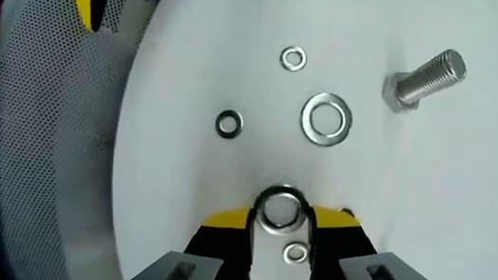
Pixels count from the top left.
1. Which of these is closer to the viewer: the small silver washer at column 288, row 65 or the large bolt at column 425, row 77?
It looks like the large bolt is nearer.
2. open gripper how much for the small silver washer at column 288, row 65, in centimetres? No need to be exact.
2 centimetres or so.
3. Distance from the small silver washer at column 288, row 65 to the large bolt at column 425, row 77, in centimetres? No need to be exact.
Looks like 10 centimetres.
